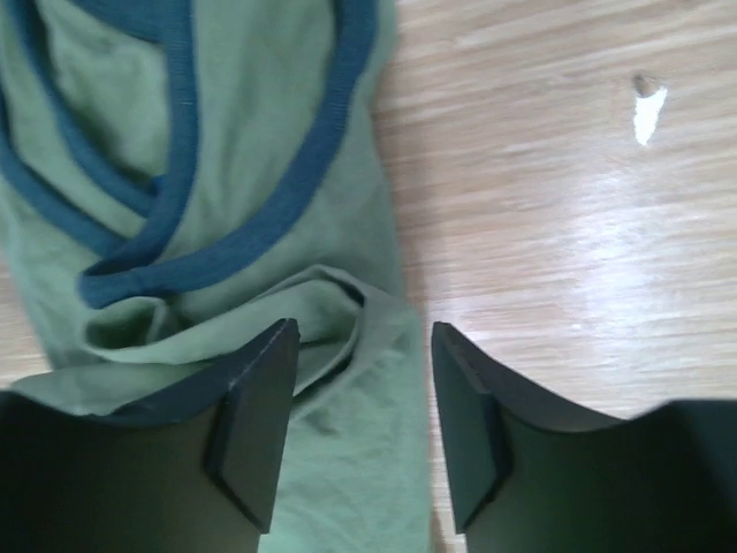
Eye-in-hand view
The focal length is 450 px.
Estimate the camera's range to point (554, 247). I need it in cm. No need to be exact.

19 cm

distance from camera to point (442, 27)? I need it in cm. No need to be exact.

18 cm

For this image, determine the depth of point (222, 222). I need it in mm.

203 mm

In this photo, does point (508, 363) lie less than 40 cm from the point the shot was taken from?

yes

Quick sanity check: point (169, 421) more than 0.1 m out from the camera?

no

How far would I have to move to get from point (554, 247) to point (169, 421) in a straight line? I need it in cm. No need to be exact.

17 cm

